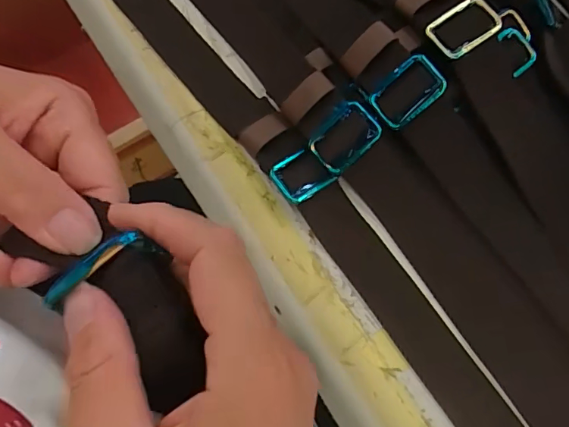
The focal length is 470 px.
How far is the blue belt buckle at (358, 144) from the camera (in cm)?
30.1
